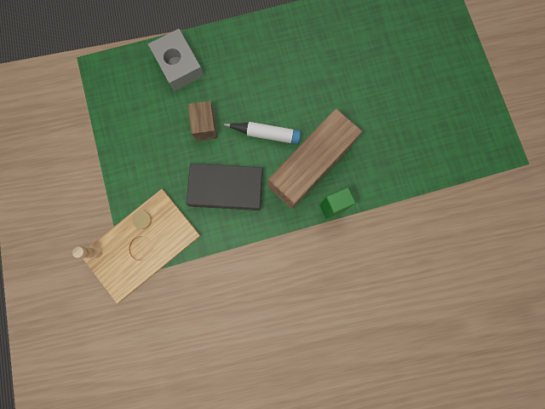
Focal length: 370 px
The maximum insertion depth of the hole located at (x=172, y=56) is 2.0 cm.
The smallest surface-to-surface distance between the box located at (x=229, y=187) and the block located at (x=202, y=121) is 3.5 cm.
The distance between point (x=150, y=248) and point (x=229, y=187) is 12.5 cm.
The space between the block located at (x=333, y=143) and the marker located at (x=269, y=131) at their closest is 1.0 cm.
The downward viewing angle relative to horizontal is 81 degrees.
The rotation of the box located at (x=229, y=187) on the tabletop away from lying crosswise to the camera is 3 degrees.
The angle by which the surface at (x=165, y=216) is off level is 0 degrees.
